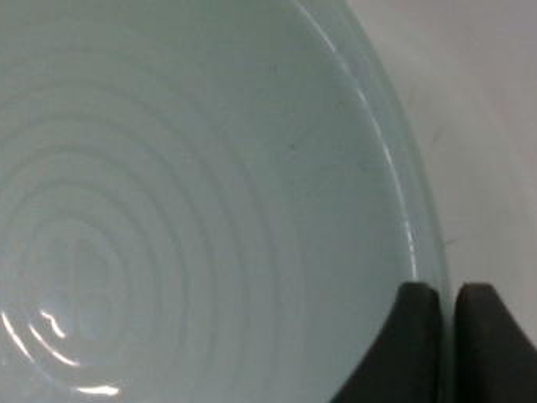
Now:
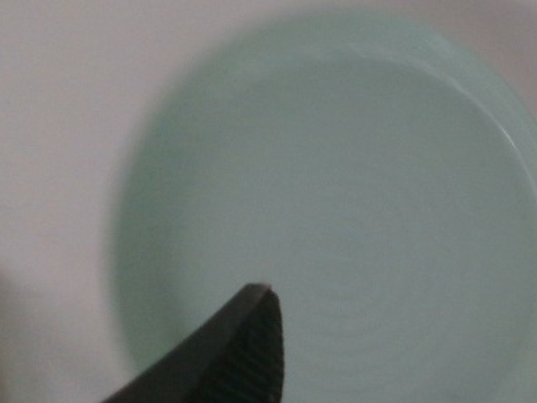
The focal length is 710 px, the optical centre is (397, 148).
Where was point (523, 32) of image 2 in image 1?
out of view
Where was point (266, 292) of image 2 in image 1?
on the gripper
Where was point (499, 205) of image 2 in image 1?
[434, 188]
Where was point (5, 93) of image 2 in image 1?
out of view
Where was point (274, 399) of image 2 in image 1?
on the gripper
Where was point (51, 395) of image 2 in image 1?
out of view
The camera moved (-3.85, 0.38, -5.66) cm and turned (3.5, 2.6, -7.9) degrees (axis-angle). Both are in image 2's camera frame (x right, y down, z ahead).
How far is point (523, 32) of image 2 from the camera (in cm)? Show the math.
Same point in image 1: out of view, so can't triangulate
Estimated depth ≈ 26.7 cm
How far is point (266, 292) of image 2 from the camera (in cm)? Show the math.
Same point in image 1: it moves with the camera, so can't triangulate
Estimated depth ≈ 11.2 cm
